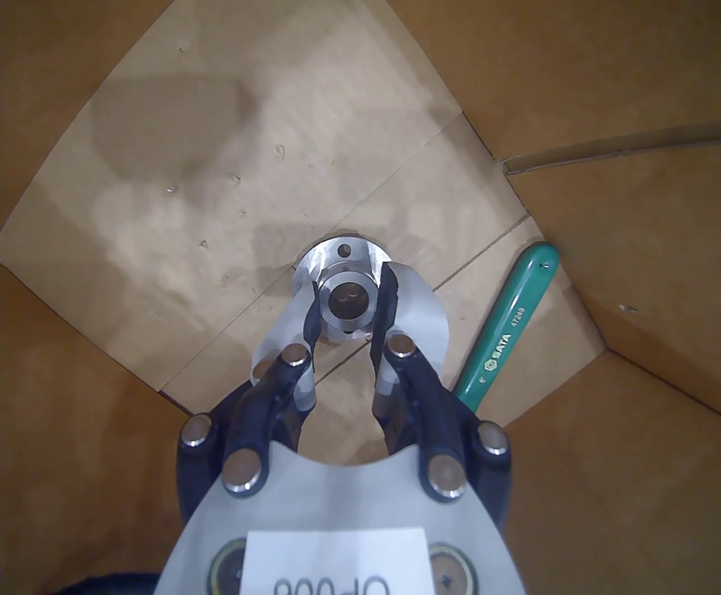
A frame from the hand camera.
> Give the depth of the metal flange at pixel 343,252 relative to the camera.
about 5 inches
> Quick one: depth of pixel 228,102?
about 5 inches
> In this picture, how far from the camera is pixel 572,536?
about 5 inches
